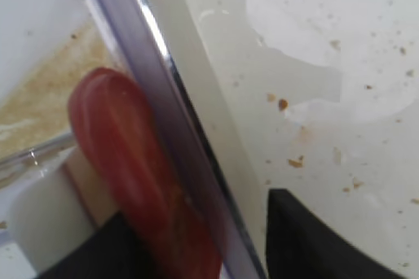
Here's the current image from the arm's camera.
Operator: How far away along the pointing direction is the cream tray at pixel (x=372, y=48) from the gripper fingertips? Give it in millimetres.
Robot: about 38mm
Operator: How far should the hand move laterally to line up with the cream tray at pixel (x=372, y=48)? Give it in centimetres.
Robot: right: 5.6cm
